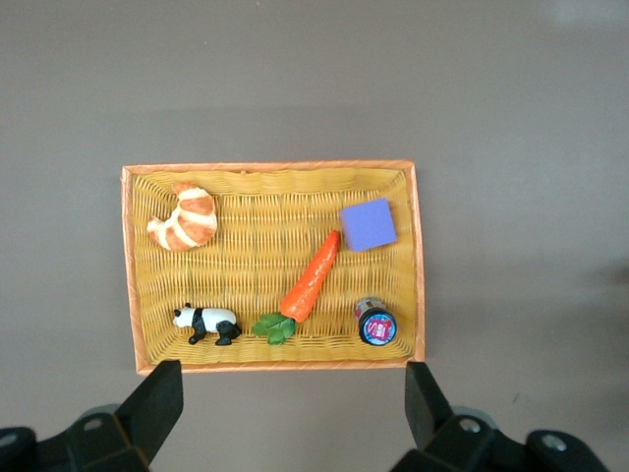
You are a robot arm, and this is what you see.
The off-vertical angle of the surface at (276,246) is 89°.
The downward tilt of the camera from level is 88°.
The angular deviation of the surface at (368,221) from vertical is 89°.
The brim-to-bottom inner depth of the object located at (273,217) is 6.3 cm.
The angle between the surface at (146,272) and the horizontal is 70°.
